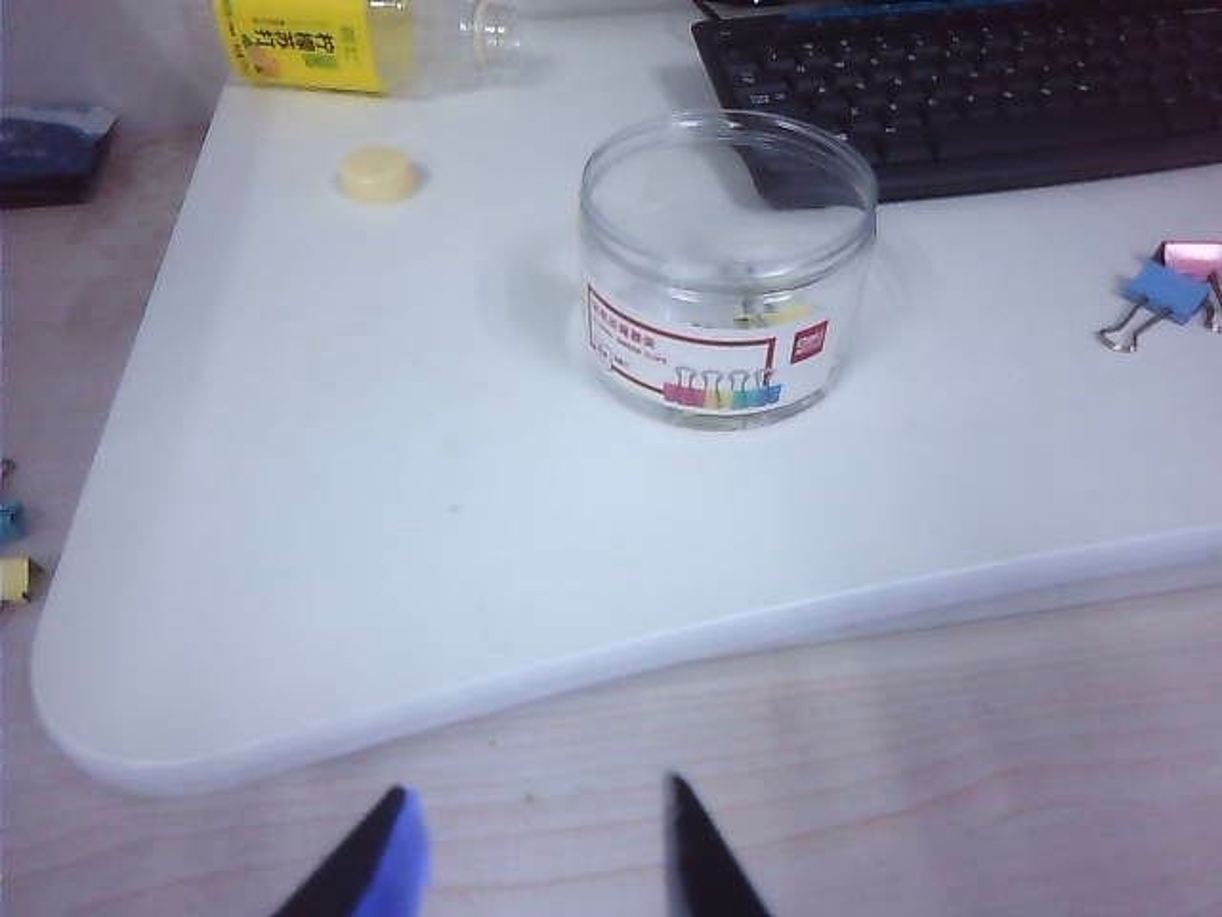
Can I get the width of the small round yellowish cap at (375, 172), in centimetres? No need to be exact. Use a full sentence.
The width across the small round yellowish cap at (375, 172) works out to 3 cm.

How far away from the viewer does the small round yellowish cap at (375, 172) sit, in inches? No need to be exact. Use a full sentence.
The estimated depth of the small round yellowish cap at (375, 172) from the camera is 16 in.

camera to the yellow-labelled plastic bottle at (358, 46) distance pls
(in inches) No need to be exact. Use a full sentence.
The camera sees the yellow-labelled plastic bottle at (358, 46) at a depth of 18 in.

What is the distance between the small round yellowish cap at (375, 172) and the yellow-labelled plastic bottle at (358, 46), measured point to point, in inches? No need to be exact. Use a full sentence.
The vector from the small round yellowish cap at (375, 172) to the yellow-labelled plastic bottle at (358, 46) has a length of 4 in.

